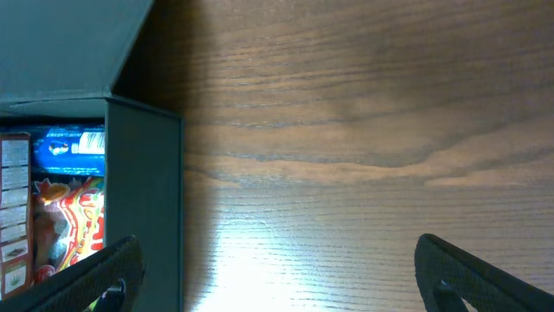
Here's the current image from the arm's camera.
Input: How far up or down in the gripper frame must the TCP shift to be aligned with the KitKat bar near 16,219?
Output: 0.063 metres down
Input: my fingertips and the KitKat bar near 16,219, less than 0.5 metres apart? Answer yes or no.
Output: yes
